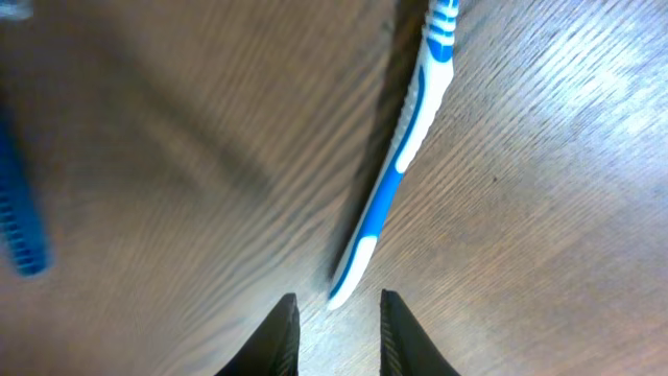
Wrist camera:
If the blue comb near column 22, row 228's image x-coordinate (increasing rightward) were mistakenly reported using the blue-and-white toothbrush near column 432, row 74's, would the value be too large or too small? too large
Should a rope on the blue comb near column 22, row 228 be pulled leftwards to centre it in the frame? no
